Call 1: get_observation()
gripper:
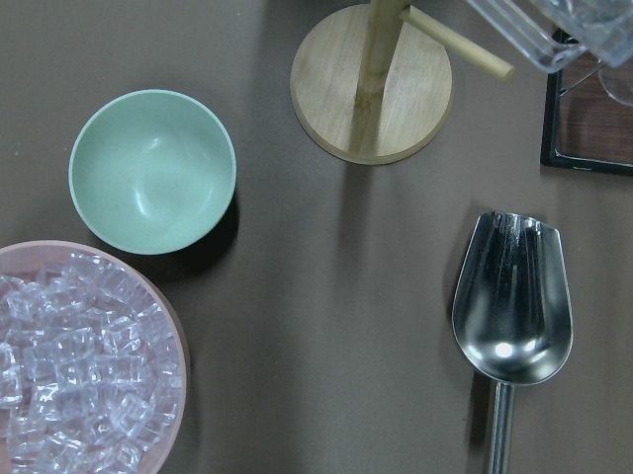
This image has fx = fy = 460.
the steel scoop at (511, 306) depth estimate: 38 centimetres
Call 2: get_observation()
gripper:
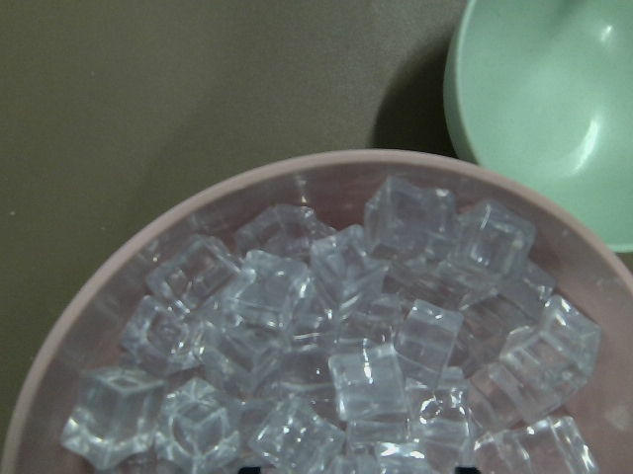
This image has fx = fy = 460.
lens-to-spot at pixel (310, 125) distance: 22 centimetres
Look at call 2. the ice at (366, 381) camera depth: 17 centimetres
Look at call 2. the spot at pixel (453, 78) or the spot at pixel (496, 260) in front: the spot at pixel (496, 260)
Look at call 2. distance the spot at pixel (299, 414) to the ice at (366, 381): 3 centimetres
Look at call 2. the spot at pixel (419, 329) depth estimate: 17 centimetres
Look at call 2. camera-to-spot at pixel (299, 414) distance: 17 centimetres
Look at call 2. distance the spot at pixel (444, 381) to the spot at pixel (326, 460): 5 centimetres
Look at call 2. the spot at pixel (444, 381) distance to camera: 17 centimetres
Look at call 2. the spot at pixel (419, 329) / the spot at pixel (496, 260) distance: 4 centimetres
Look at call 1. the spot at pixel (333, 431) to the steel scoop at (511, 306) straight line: 19 centimetres
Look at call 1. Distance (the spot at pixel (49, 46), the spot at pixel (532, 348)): 52 centimetres
